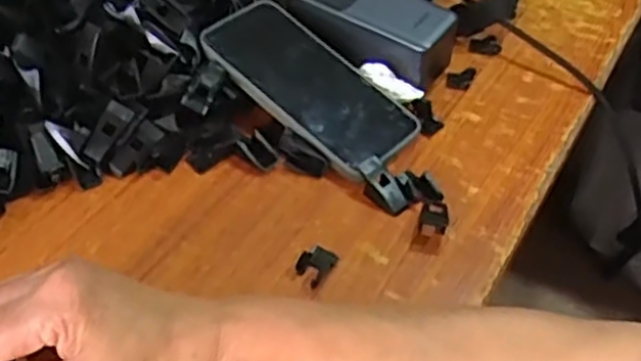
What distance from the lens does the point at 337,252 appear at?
454mm

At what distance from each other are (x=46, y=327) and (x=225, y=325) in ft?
0.264

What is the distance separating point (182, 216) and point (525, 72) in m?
0.316

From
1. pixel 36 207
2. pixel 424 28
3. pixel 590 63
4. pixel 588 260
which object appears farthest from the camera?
pixel 588 260

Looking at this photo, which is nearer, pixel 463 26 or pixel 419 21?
pixel 419 21

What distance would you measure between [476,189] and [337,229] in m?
0.106

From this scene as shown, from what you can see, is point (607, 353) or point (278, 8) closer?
point (607, 353)

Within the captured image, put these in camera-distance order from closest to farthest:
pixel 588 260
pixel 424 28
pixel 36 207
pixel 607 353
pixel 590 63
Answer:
pixel 607 353 → pixel 36 207 → pixel 424 28 → pixel 590 63 → pixel 588 260

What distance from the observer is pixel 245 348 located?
0.351 metres

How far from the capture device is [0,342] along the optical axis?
32.6 centimetres

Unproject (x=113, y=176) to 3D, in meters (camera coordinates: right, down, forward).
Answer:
(-0.140, -0.003, 0.493)

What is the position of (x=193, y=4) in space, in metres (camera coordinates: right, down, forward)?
(-0.097, -0.134, 0.555)

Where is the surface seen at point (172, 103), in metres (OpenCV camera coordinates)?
(-0.103, -0.053, 0.505)

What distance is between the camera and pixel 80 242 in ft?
1.474

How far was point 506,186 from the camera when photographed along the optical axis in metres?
0.508

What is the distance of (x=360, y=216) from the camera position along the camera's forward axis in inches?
19.01

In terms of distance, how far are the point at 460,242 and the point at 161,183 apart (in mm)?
202

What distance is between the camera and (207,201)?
479mm

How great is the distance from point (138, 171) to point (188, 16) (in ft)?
0.394

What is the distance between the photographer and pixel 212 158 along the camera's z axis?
49.9cm

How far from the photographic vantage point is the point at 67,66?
48.9cm

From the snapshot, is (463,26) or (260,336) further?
(463,26)

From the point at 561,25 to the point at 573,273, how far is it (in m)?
0.691
